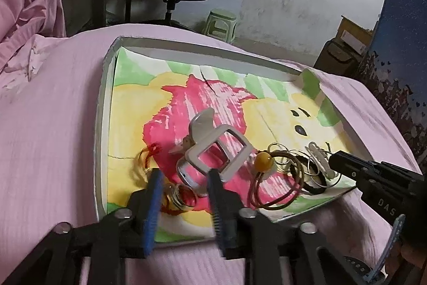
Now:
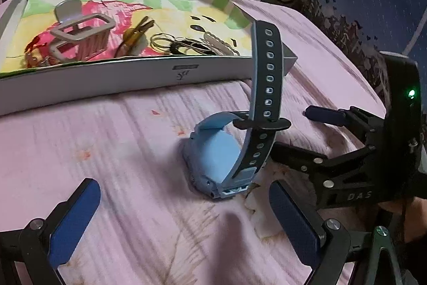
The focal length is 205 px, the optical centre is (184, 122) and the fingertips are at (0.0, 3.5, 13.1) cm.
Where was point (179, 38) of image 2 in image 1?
[293, 151]
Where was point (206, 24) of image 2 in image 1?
[305, 121]
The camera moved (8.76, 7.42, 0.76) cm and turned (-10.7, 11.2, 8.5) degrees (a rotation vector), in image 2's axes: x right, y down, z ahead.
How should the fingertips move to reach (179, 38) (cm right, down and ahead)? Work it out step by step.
Same point in image 1: (293, 151)
Lens distortion: too large to triangulate
Estimated depth ≈ 23.2 cm
Right of the camera ≈ -0.6 cm
Down from the camera ≈ -10.1 cm
Offset = (right, down, depth) - fingertips = (-0.6, -10.1, 23.2) - (0.0, 3.5, 13.1) = (-0.6, -13.6, 10.1) cm
Would closing now pinch that exact spot? no
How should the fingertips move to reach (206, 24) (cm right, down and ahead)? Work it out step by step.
Same point in image 1: (305, 121)
Lens distortion: too large to triangulate
Estimated depth ≈ 29.0 cm
Right of the camera ≈ 3.4 cm
Down from the camera ≈ -15.2 cm
Offset = (right, down, depth) - fingertips = (3.4, -15.2, 29.0) - (0.0, 3.5, 13.1) = (3.4, -18.7, 15.9) cm
Would closing now pinch that exact spot? no
